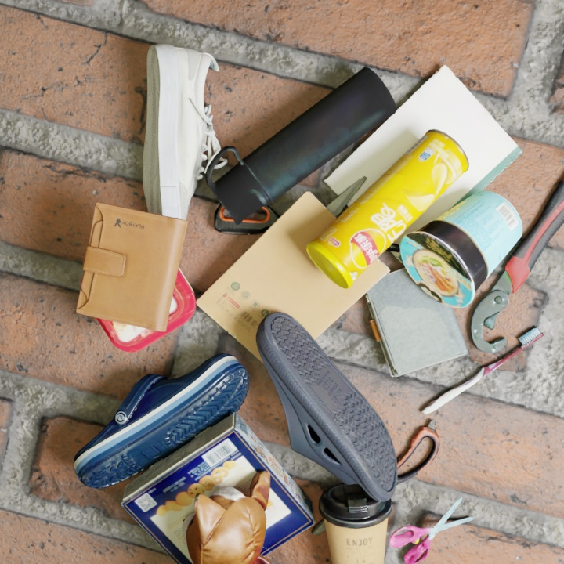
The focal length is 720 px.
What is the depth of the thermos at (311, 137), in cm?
87.9
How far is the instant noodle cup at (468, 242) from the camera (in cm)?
87.0
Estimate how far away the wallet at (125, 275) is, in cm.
81.8
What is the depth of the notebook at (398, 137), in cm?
91.8
